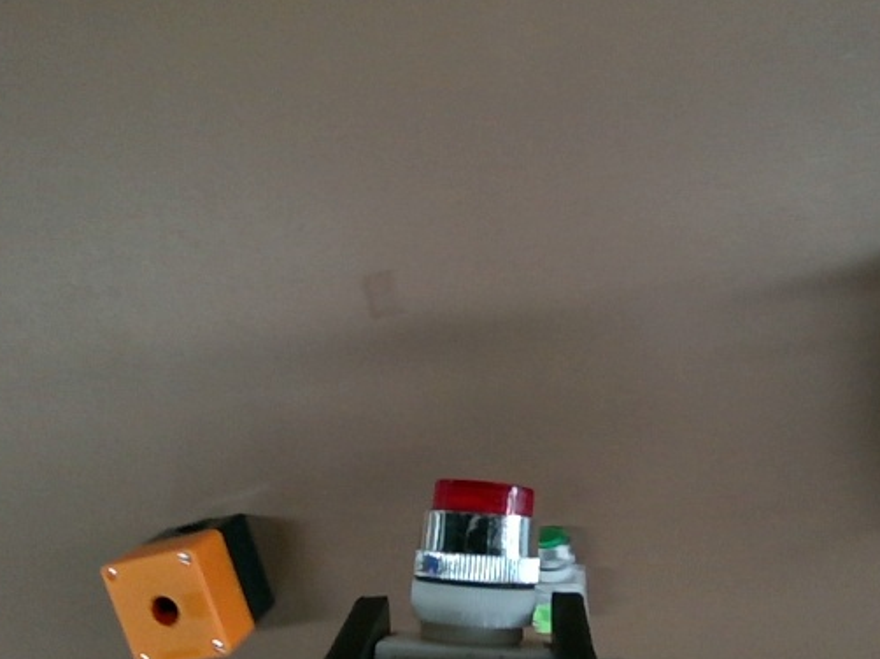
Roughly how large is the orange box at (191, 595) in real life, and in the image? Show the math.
Real span ≈ 8.9 cm
Endpoints: (170, 533), (212, 658)
Span in the image = sqrt((212 - 170)^2 + (658 - 533)^2) = 132 px
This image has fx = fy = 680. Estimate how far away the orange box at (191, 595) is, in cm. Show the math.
Distance = focal length * real span / span in the image = 680 * 8.9 / 132 = 45.8 cm
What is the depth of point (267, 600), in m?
0.49
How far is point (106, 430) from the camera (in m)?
0.49
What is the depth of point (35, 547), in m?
0.53
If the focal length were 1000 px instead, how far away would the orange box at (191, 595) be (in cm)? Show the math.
Distance = focal length * real span / span in the image = 1000 * 8.9 / 132 = 67.4 cm
